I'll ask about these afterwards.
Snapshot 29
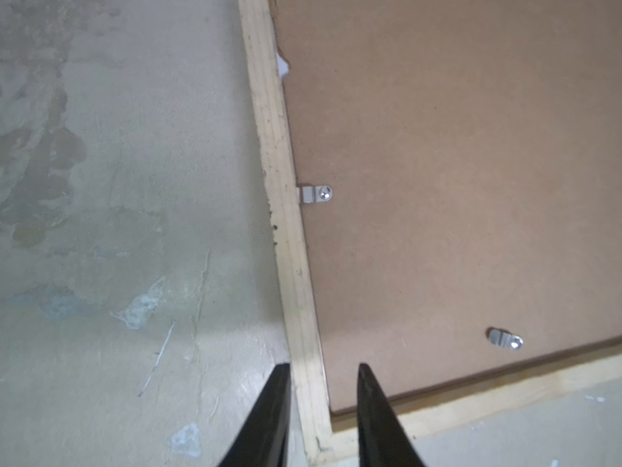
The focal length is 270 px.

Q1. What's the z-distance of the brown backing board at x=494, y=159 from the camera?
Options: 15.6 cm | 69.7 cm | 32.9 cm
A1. 15.6 cm

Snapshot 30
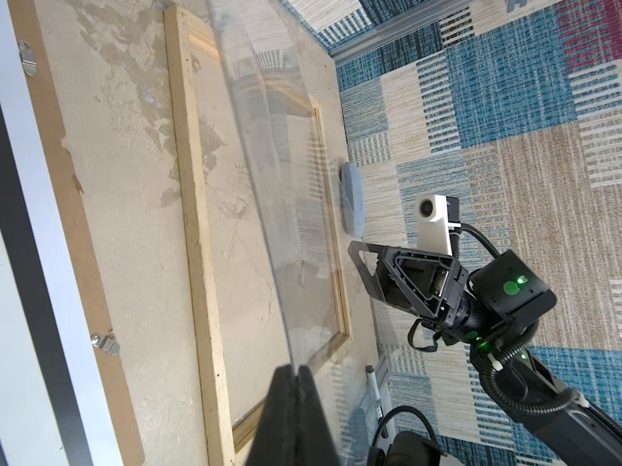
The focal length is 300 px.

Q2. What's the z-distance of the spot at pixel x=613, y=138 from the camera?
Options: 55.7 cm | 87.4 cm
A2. 55.7 cm

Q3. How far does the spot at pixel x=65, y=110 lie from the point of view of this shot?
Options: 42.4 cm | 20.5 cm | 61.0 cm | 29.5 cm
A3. 20.5 cm

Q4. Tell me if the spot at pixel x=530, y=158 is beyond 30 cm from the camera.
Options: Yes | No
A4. Yes

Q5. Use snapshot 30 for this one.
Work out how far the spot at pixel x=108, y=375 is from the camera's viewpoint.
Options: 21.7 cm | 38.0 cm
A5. 21.7 cm

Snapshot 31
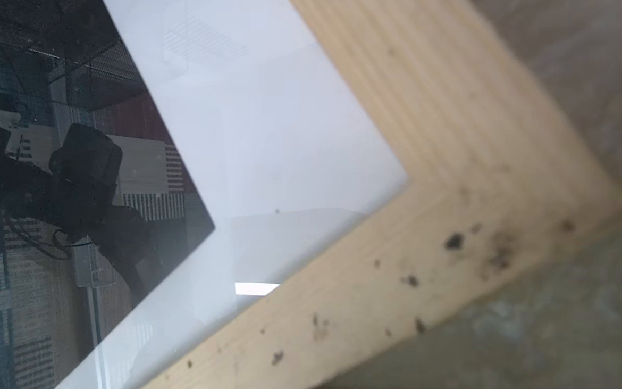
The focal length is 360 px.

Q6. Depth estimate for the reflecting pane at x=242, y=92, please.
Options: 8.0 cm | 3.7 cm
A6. 8.0 cm

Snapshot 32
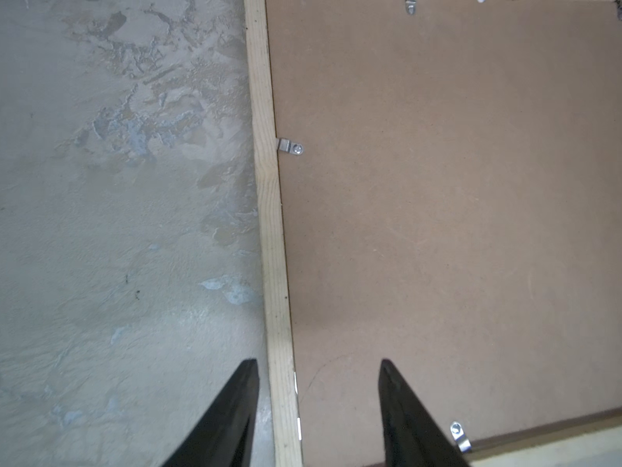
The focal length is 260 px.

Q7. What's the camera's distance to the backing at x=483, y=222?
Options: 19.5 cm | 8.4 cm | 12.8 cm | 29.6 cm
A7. 19.5 cm

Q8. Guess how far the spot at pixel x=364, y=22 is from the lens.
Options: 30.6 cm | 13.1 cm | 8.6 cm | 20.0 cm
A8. 20.0 cm

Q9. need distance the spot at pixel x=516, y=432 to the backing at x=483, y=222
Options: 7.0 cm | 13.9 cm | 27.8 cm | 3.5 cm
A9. 13.9 cm

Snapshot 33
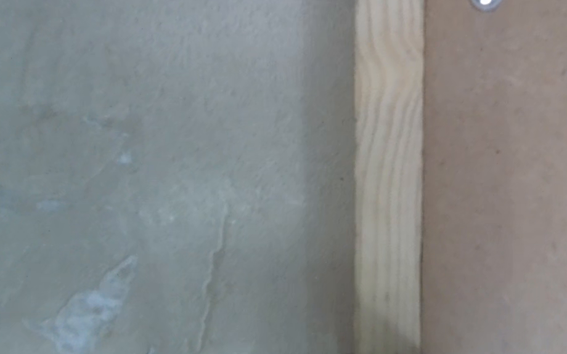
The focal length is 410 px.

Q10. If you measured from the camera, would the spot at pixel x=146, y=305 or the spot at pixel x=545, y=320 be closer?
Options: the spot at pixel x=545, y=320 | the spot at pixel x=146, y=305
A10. the spot at pixel x=545, y=320

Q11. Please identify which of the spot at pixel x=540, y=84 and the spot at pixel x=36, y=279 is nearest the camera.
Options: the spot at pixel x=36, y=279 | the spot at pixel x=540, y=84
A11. the spot at pixel x=540, y=84

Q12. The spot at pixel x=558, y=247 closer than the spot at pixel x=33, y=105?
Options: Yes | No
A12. Yes

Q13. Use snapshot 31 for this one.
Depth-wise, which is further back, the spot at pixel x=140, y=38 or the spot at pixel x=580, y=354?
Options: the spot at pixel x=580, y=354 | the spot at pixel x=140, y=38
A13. the spot at pixel x=140, y=38

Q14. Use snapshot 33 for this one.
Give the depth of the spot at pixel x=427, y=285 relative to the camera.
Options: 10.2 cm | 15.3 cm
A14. 10.2 cm

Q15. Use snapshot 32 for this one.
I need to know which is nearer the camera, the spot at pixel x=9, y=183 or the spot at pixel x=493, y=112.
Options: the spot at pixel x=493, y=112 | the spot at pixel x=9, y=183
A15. the spot at pixel x=9, y=183

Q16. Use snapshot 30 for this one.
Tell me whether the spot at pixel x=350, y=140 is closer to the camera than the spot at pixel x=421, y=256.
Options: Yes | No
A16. No

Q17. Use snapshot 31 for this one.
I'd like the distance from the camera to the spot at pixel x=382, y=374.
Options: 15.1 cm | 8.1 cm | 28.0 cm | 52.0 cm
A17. 8.1 cm

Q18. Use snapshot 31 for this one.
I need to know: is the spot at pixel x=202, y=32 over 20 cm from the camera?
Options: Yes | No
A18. No

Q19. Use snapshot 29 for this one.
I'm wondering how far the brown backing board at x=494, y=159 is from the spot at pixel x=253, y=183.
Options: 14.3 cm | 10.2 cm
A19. 14.3 cm

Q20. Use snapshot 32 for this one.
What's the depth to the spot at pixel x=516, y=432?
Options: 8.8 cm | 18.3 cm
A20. 18.3 cm

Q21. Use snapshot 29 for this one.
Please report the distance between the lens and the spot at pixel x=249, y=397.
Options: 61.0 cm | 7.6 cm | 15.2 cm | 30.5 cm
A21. 15.2 cm

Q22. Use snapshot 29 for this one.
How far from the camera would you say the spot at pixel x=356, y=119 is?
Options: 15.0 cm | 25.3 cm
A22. 15.0 cm

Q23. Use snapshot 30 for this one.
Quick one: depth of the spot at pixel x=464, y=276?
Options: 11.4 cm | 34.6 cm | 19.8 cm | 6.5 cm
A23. 34.6 cm

